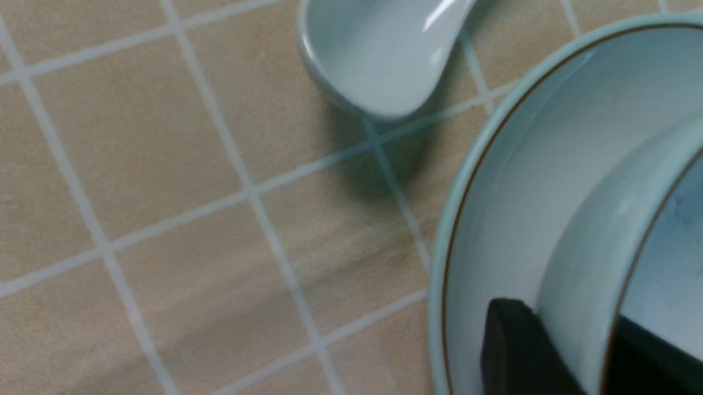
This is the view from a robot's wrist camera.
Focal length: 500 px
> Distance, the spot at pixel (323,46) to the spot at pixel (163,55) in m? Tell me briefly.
Estimated: 0.043 meters.
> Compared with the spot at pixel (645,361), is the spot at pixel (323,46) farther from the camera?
yep
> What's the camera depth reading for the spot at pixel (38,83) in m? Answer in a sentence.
The depth is 0.124 meters.
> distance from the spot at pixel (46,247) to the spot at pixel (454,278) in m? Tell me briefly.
Straight line: 0.105 meters.
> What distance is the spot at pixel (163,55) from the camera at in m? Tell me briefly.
Roughly 0.132 meters.
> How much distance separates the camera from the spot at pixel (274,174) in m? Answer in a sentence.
It's 0.139 meters away.
